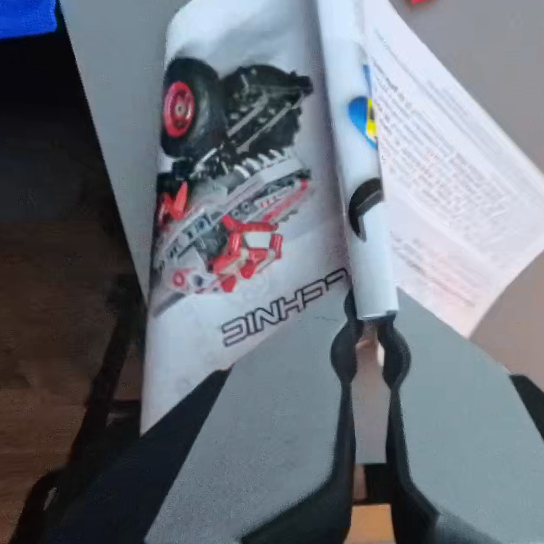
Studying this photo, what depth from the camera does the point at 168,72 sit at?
0.17 m

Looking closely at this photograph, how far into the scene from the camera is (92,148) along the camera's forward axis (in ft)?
1.20

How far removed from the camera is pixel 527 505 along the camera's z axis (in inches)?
2.33

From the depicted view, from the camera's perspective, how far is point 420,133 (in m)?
0.20

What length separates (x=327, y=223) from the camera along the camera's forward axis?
0.527ft

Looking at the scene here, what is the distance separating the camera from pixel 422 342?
99mm
